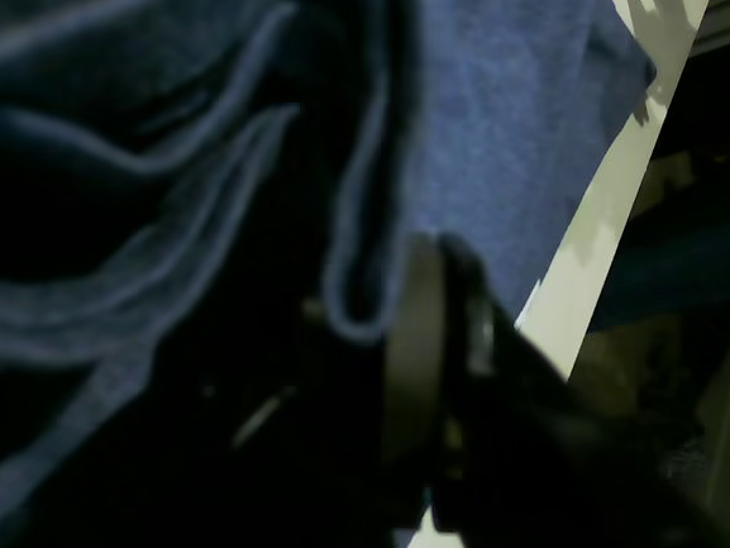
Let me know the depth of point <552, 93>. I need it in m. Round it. approximately 0.27 m
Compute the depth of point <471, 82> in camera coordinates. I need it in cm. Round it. approximately 24 cm
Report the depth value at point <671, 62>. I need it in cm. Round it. approximately 43 cm
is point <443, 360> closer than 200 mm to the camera yes
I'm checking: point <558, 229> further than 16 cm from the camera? yes
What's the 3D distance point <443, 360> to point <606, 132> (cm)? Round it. approximately 27 cm
